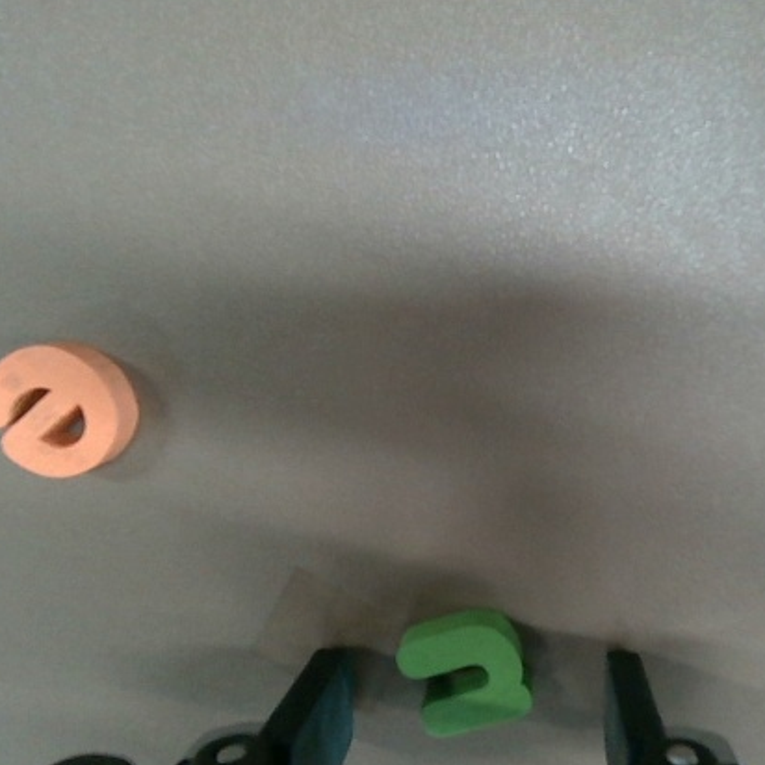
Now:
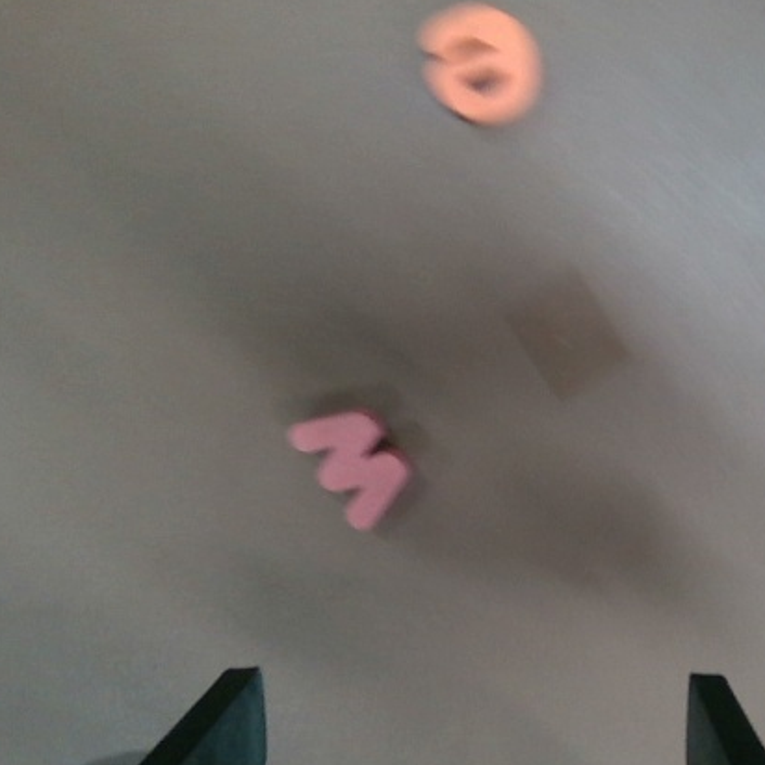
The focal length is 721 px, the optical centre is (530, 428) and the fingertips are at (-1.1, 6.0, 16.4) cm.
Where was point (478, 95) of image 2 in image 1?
[59, 448]
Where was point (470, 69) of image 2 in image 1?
[38, 428]
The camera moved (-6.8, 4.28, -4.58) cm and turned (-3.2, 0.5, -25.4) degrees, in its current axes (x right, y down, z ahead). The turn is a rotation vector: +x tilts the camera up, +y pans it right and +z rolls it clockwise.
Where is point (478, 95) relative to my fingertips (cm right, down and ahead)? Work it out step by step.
In image 1: (59, 448)
Lens distortion: small
Corrected for the turn = (59, 448) rotated by (3.2, -0.5, 25.4) degrees = (93, 201)
Shift in x = 93 − 478 = -385 px
Pixels from centre = 93 − 530 = -437 px
Depth = (focal length × move right − pixels from centre × move ahead) ÷ shift = (721 × (-6.8) − (-437) × (-4.58)) ÷ (-385) = (-4902.8 − 2001.46) ÷ (-385) = -6904.26 ÷ (-385) = 17.9 cm
Right of the camera = (x − centre x) × depth ÷ focal length = (478 − 530) × 17.9 ÷ 721 = -1.3 cm
Down from the camera = (y − centre y) × depth ÷ focal length = (95 − 428) × 17.9 ÷ 721 = -8.3 cm
From the fingertips = (right, down, depth) − fingertips = (-1.3, -8.3, 17.9) − (-1.1, 6.0, 16.4) = (-0.2, -14.3, 1.5) cm
Between the fingers? no
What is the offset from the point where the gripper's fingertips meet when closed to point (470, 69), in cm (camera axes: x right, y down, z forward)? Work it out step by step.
In image 1: (38, 428)
Lens distortion: small
Corrected for the turn = (38, 428) rotated by (3.2, -0.5, 25.4) degrees = (81, 173)
Shift in x = 81 − 470 = -389 px
Pixels from centre = 81 − 530 = -449 px
Depth = (focal length × move right − pixels from centre × move ahead) ÷ shift = (721 × (-6.8) − (-449) × (-4.58)) ÷ (-389) = (-4902.8 − 2056.42) ÷ (-389) = -6959.22 ÷ (-389) = 17.9 cm
Right of the camera = (x − centre x) × depth ÷ focal length = (470 − 530) × 17.9 ÷ 721 = -1.5 cm
Down from the camera = (y − centre y) × depth ÷ focal length = (69 − 428) × 17.9 ÷ 721 = -8.9 cm
From the fingertips = (right, down, depth) − fingertips = (-1.5, -8.9, 17.9) − (-1.1, 6.0, 16.4) = (-0.4, -14.9, 1.5) cm
Between the fingers? no
